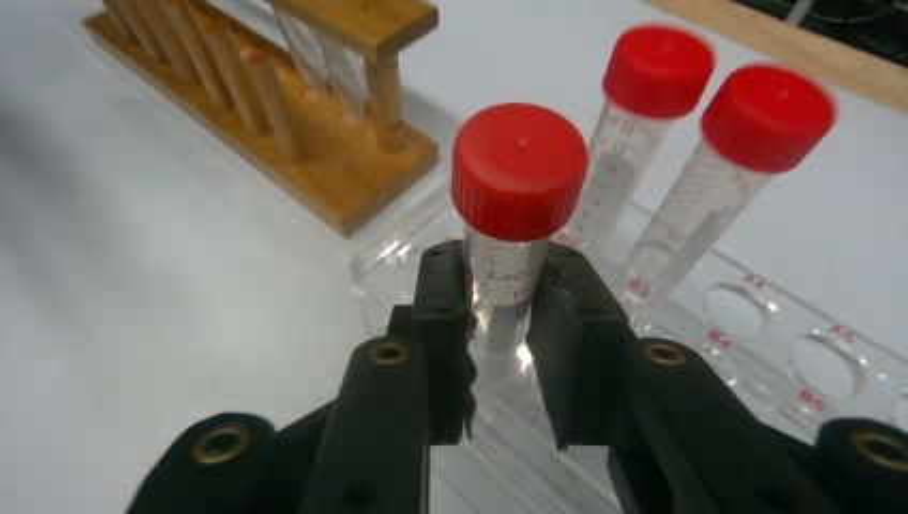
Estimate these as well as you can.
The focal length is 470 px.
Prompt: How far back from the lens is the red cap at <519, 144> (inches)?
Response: 2.4 in.

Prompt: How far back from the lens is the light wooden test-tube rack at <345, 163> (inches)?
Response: 9.0 in.

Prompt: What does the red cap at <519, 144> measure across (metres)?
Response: 0.017 m.

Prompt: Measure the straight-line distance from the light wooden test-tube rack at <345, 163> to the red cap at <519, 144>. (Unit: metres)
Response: 0.180 m.

